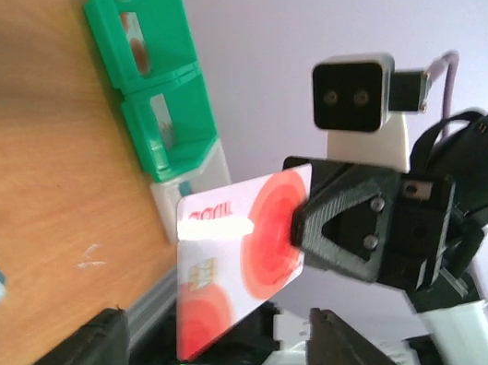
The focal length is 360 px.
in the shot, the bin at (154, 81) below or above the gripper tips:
above
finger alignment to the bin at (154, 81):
left 8.2cm / up 1.0cm
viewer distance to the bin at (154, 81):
44.8cm
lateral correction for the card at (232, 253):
right 0.5cm
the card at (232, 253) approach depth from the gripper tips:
3.1cm
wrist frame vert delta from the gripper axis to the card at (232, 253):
up 0.3cm
